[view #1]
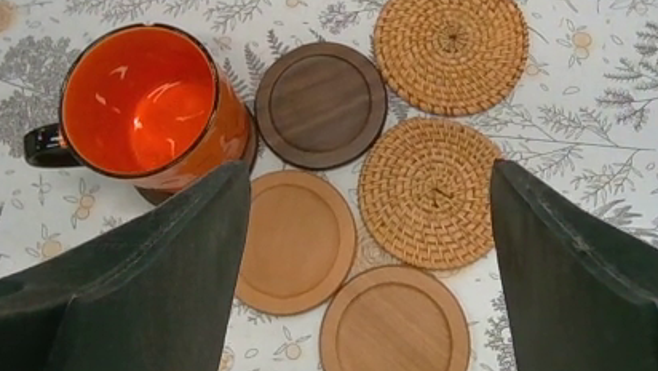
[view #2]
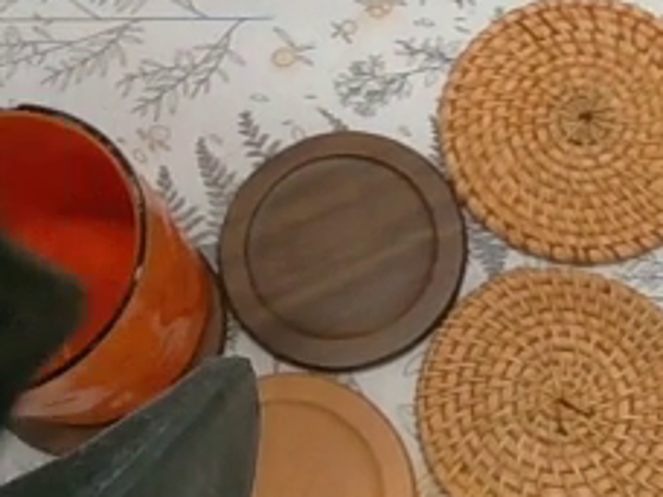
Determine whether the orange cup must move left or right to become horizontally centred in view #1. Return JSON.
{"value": "right"}
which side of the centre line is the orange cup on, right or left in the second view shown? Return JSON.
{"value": "left"}
